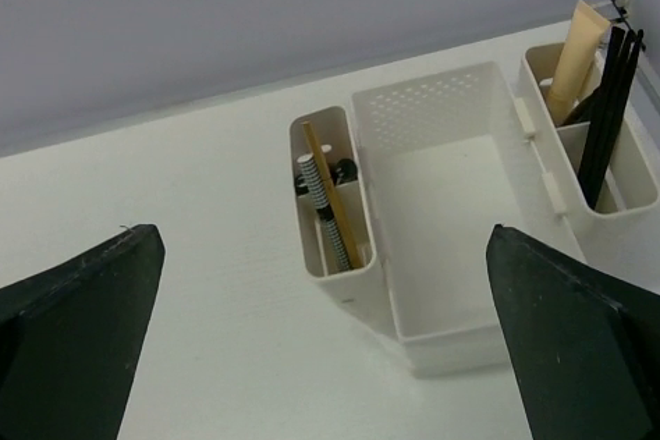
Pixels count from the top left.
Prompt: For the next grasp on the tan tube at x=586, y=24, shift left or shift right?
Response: right

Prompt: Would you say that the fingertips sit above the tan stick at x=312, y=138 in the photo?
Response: no

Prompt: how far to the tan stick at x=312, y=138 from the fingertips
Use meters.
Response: 0.198 meters

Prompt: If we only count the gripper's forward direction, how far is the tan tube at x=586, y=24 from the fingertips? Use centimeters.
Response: 20.3 centimeters

